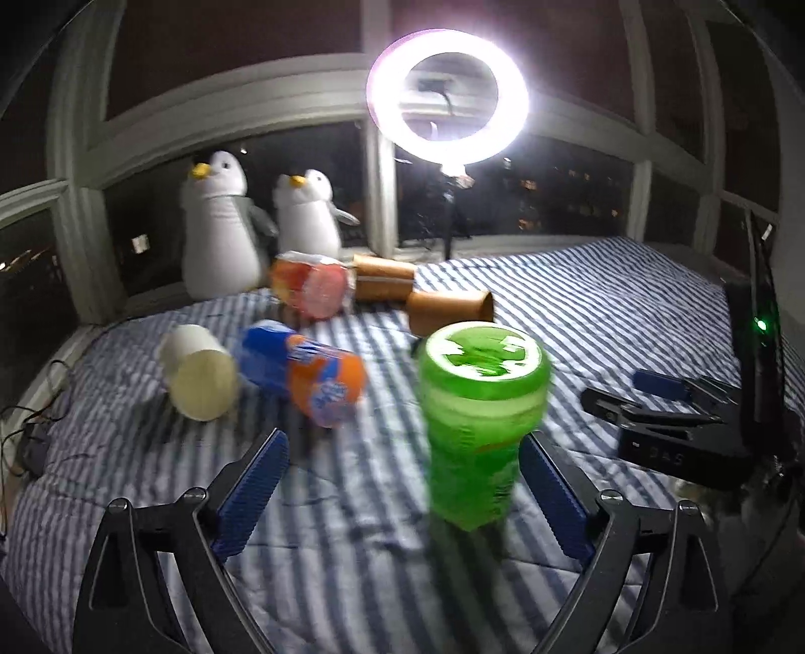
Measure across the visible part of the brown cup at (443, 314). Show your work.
Real size ≈ 9.8 cm
Endpoints: (408, 314), (493, 314)
Apparent size = 493 - 408 = 85 px
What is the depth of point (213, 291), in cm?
47.2
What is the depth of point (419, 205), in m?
0.620
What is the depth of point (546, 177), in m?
0.678
